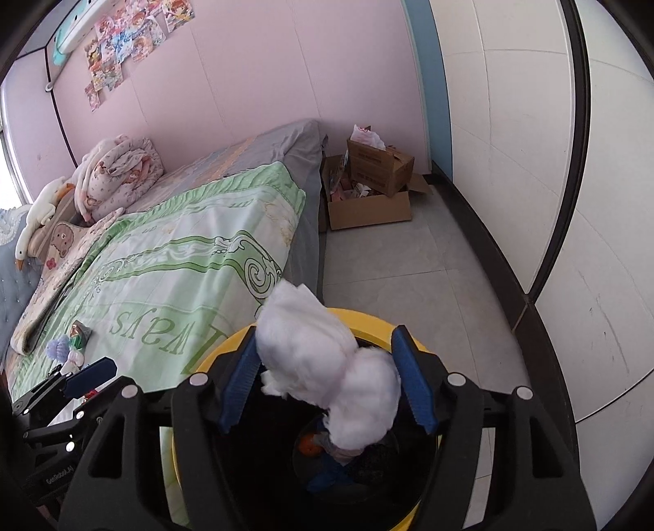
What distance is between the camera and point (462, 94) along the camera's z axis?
2.197 feet

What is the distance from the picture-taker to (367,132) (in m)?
1.06

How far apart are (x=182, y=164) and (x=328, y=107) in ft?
3.60

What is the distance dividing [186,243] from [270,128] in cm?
118.3

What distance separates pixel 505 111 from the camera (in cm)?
45.5

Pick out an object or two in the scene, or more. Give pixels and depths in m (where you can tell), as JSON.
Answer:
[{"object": "toy goose", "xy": [37, 221]}, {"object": "white fluffy wad", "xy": [327, 368], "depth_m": 0.101}]

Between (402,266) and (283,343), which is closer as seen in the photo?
(283,343)

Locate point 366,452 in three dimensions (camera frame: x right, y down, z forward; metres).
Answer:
(0.058, 0.297, 0.312)

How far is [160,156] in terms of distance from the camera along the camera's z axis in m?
1.42

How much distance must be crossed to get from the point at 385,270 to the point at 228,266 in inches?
31.00

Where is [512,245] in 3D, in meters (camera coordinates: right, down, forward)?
(0.562, -0.061, 0.619)

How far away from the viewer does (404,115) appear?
1219 mm

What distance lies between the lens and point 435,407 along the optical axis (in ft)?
0.21

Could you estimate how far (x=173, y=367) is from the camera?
0.804 feet

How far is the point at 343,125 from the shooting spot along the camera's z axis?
4.275ft

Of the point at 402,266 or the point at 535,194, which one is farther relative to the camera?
the point at 402,266

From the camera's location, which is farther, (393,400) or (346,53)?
(346,53)

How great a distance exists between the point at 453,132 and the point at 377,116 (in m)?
0.52
